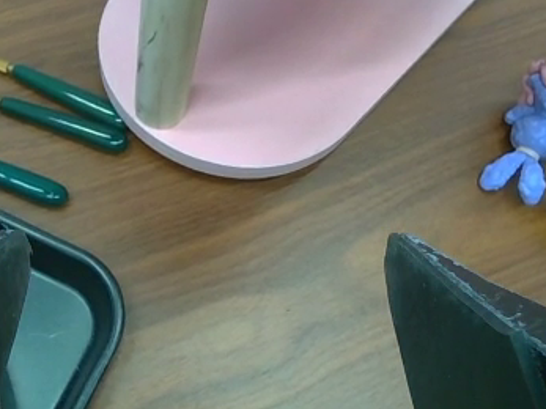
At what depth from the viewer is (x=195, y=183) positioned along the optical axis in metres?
0.37

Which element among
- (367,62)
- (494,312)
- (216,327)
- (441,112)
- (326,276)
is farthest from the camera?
(441,112)

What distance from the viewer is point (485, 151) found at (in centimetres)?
43.0

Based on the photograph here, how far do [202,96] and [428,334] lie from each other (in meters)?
0.27

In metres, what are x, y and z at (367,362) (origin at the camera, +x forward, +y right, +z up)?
(0.355, 0.052, -0.087)

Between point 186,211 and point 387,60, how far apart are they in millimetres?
168

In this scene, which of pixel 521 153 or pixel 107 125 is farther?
pixel 521 153

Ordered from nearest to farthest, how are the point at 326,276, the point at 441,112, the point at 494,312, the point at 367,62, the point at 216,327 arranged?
the point at 494,312 → the point at 216,327 → the point at 326,276 → the point at 367,62 → the point at 441,112

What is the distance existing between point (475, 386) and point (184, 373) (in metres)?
0.25

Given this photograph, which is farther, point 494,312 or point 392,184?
point 392,184

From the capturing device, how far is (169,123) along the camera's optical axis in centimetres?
34.7

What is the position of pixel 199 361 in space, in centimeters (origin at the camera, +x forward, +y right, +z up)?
(33.5, -4.0, -8.3)

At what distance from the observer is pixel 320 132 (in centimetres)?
37.3

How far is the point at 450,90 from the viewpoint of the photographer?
44.5cm

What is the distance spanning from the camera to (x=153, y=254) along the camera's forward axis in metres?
0.35

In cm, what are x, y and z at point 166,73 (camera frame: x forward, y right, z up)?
(30.4, -5.4, 6.7)

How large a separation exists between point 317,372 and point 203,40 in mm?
210

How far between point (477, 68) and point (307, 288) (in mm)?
222

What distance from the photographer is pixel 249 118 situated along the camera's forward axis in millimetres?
366

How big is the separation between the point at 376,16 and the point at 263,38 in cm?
8.6

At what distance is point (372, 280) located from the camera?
37.4cm

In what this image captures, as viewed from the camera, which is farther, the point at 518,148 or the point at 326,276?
the point at 518,148

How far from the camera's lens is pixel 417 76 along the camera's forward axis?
0.44 m
